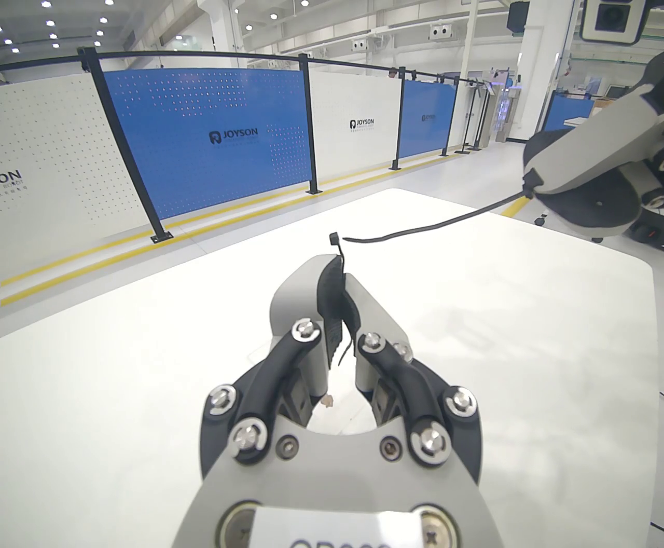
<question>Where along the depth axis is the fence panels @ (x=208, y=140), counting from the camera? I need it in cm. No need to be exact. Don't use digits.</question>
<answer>One hundred sixty-eight centimetres.</answer>
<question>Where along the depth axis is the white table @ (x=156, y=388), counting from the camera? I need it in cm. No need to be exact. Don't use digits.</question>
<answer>Twenty-four centimetres.</answer>
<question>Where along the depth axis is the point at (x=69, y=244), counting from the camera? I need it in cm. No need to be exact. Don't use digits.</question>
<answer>One hundred forty centimetres.</answer>
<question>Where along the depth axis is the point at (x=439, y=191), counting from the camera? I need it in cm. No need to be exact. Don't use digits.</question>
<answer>Two hundred forty-four centimetres.</answer>
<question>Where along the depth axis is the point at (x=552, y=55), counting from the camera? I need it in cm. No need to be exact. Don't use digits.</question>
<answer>Three hundred four centimetres.</answer>
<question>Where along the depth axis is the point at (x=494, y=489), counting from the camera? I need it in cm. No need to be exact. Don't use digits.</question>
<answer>Seventeen centimetres.</answer>
